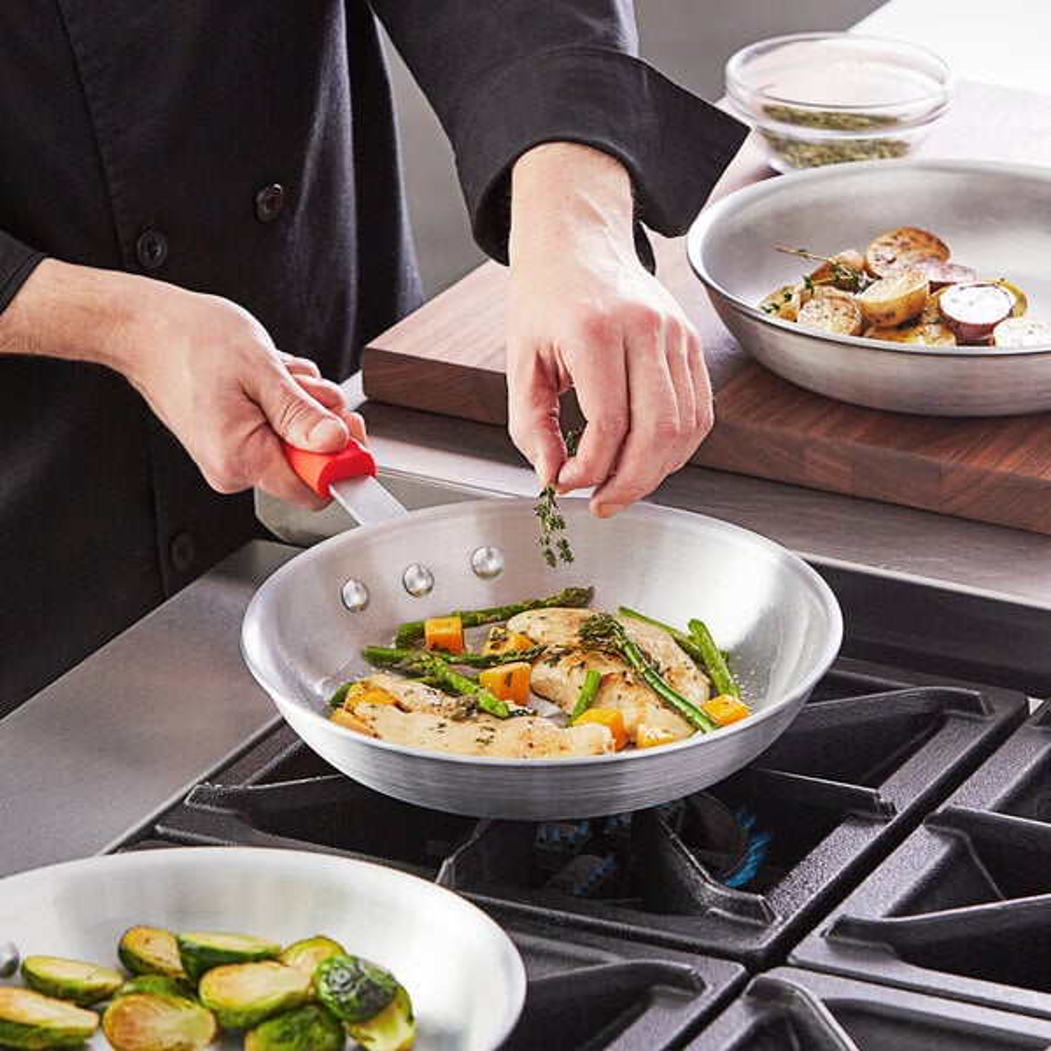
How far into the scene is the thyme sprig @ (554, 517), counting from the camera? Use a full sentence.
The camera's distance to the thyme sprig @ (554, 517) comes out to 4.3 feet.

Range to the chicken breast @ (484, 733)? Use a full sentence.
Looking through the camera, the chicken breast @ (484, 733) is about 3.9 feet away.

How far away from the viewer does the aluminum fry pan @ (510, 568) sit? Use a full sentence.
The aluminum fry pan @ (510, 568) appears at a camera distance of 4.3 feet.

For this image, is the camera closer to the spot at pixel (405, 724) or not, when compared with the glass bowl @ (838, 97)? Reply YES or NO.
YES

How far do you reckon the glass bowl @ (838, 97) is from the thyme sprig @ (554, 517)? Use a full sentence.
The distance of the glass bowl @ (838, 97) from the thyme sprig @ (554, 517) is about 2.1 feet.

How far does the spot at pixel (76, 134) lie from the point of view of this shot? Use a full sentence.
From the viewpoint of this photo, the spot at pixel (76, 134) is 4.9 feet away.

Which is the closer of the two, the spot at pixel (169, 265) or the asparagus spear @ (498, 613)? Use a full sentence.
Checking the spot at pixel (169, 265) against the asparagus spear @ (498, 613), the one with less depth is the asparagus spear @ (498, 613).

